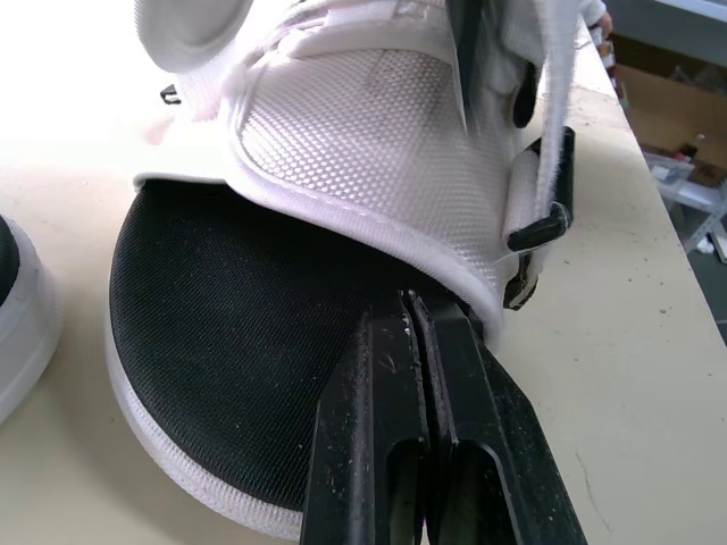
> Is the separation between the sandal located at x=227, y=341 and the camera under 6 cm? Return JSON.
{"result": false}
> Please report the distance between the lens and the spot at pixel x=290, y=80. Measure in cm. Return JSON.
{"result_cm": 10.7}
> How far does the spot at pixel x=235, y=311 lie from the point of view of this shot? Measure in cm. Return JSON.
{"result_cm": 10.5}
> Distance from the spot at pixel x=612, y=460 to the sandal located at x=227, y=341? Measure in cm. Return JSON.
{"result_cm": 11.0}
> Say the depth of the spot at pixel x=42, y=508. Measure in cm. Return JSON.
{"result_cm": 9.4}
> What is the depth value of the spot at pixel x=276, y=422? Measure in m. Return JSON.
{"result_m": 0.087}
